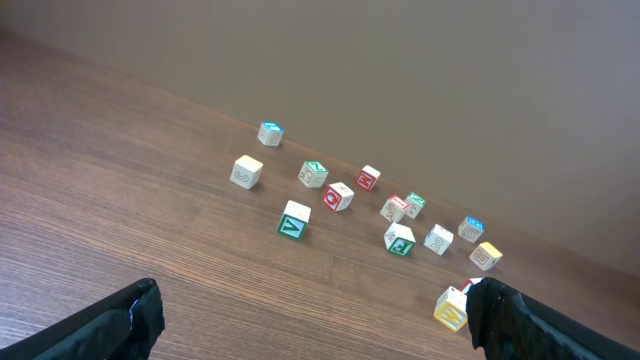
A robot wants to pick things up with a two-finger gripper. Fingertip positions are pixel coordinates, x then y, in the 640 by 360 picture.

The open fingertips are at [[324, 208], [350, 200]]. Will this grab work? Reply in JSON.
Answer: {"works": true}

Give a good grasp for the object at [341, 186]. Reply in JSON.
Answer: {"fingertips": [[317, 189], [356, 213]]}

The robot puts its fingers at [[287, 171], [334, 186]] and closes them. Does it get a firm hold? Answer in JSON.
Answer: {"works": true}

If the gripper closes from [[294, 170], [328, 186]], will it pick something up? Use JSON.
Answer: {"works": true}

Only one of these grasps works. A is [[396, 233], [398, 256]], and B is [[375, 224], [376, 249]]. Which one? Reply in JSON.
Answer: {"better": "A", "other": "misses"}

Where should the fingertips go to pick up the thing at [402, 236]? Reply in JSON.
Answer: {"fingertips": [[380, 231], [403, 257]]}

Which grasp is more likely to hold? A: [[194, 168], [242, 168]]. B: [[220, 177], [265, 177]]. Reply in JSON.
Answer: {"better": "B", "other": "slips"}

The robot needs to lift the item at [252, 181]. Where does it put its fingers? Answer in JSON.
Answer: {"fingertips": [[228, 168], [261, 186]]}

